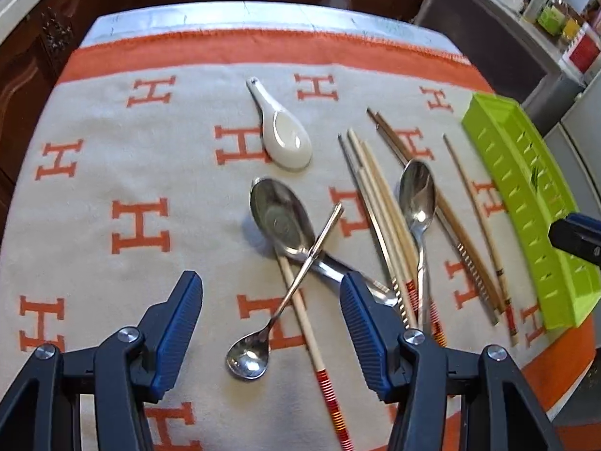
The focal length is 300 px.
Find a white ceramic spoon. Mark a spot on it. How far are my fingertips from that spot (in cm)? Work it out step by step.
Where the fingertips would meet: pixel (266, 281), depth ≈ 13.1 cm
White ceramic spoon: pixel (286, 139), depth ≈ 24.5 cm
Ahead = object depth − fingertip depth = 24.5 − 13.1 = 11.4 cm
Right of the fingertips ≈ 1.6 cm
Down from the fingertips ≈ -8.8 cm
Distance = √(ahead² + right² + down²) = √(11.4² + 1.6² + (-8.8)²) = 14.5 cm
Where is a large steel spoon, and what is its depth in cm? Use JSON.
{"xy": [281, 219], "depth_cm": 20.7}
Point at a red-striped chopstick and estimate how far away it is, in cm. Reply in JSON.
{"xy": [327, 391], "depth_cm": 16.5}
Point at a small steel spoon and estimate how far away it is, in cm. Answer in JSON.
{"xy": [249, 354], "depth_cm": 17.3}
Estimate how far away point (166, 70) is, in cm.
29.5
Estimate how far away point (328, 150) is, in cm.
26.1
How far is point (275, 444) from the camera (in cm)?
14.5
